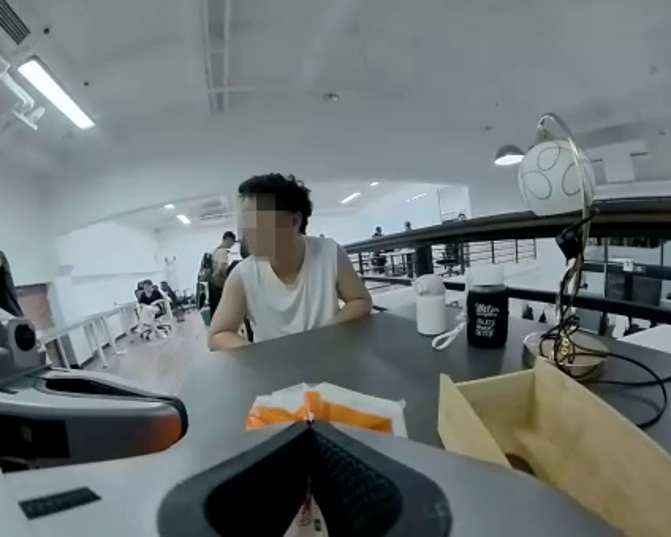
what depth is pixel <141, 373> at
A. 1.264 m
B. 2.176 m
B. 2.176 m

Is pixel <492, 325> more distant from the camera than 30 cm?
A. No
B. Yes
B. Yes

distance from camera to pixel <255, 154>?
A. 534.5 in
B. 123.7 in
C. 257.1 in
B. 123.7 in

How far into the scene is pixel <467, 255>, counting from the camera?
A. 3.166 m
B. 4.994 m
B. 4.994 m

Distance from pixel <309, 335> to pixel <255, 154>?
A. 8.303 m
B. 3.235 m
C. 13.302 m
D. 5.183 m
B. 3.235 m

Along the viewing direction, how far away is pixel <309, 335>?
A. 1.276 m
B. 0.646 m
B. 0.646 m

